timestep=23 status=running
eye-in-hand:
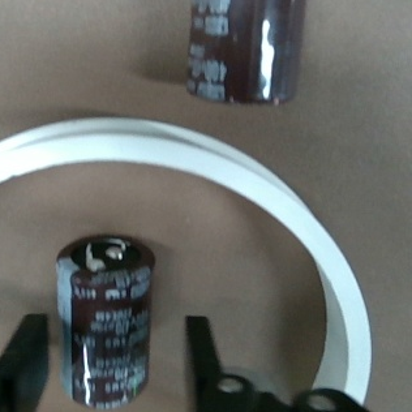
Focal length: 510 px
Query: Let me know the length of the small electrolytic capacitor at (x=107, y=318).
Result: 5.3 cm
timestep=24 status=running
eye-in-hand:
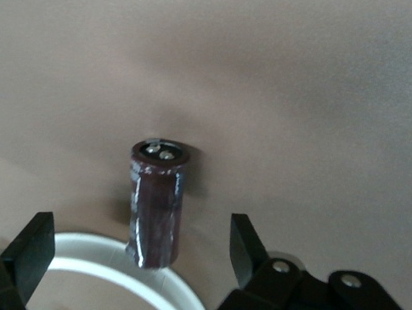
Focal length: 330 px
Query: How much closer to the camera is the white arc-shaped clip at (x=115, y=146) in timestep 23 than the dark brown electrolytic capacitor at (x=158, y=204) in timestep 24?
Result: 2.4 cm
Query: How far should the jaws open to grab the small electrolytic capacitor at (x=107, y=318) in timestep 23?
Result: 2.7 cm
